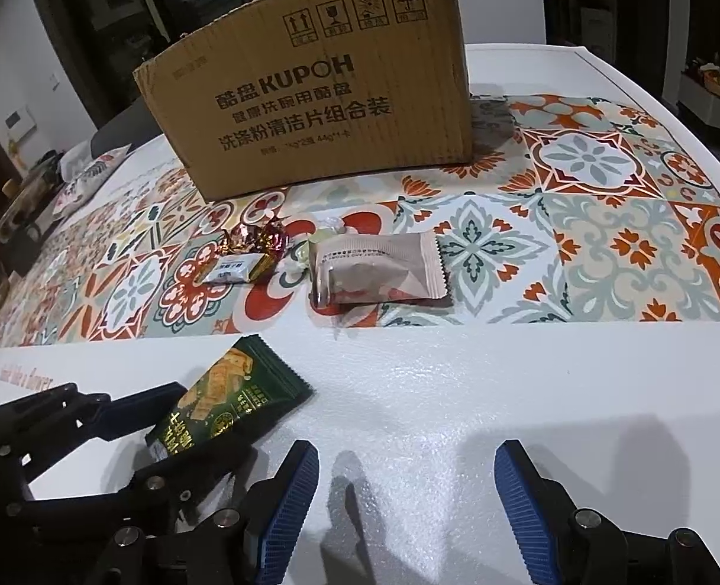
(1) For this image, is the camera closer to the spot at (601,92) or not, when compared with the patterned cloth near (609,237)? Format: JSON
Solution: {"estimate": false}
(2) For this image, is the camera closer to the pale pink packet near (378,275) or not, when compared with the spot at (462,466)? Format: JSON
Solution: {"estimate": false}
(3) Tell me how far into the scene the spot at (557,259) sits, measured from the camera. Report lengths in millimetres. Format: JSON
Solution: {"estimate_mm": 166}
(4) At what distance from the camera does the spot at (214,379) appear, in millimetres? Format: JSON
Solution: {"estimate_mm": 161}
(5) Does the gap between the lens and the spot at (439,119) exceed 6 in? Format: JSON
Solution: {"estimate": true}
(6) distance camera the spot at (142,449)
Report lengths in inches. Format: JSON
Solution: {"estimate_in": 6.6}
